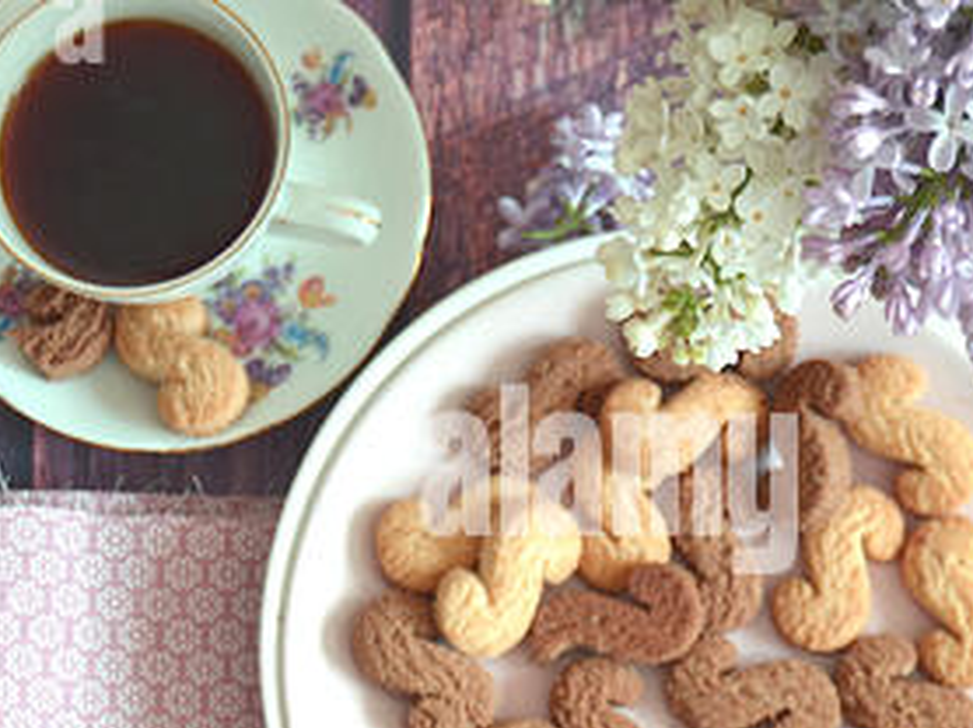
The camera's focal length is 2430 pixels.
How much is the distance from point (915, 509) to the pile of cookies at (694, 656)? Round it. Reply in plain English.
Around 3 inches, point to point.
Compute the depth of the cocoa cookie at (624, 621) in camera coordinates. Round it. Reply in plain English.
Roughly 26 inches from the viewpoint.
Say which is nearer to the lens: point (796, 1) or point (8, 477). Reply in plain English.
It's point (796, 1).
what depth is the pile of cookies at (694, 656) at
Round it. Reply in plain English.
26 inches.
